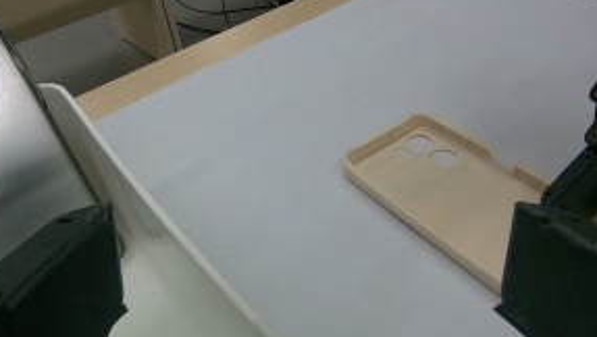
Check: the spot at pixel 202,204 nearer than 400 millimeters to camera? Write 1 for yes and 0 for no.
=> 1
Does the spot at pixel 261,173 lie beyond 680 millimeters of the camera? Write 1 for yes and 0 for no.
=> 0
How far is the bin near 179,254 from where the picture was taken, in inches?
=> approximately 6.2 inches
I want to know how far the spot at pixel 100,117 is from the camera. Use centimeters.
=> approximately 43.0 centimeters
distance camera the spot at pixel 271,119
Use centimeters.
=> approximately 36.4 centimeters
